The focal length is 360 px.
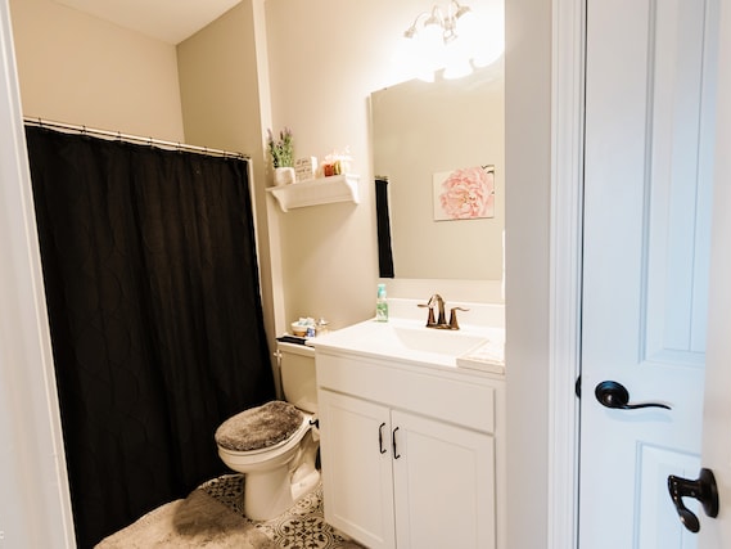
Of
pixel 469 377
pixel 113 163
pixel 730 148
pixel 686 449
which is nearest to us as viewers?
pixel 730 148

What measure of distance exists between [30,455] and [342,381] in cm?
110

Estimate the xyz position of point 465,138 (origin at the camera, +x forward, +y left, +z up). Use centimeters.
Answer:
(153, -42, 57)

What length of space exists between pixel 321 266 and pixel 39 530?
174 cm

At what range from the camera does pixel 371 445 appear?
4.43 feet

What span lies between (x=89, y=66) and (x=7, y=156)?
247cm

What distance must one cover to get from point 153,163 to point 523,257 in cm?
177

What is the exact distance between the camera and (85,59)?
6.90 ft

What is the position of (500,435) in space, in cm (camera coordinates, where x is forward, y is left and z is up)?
(107, -39, -47)

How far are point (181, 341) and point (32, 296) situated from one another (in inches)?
65.8

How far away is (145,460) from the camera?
1.75 metres

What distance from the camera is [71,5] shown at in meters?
2.02

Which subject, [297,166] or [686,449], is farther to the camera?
[297,166]

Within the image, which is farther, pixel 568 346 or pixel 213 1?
pixel 213 1

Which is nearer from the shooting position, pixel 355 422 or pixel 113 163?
pixel 355 422

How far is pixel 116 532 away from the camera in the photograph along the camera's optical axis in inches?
64.6

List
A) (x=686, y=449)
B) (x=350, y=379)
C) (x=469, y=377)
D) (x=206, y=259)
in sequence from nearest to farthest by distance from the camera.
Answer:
(x=686, y=449)
(x=469, y=377)
(x=350, y=379)
(x=206, y=259)

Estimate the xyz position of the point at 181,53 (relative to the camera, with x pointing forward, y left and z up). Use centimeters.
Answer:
(248, 128, 153)

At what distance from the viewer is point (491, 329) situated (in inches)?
60.1

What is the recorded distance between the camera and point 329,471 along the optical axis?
151 cm

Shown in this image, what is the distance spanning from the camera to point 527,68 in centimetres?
87

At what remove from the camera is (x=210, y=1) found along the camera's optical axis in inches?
81.6

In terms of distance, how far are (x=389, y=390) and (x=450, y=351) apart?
35cm
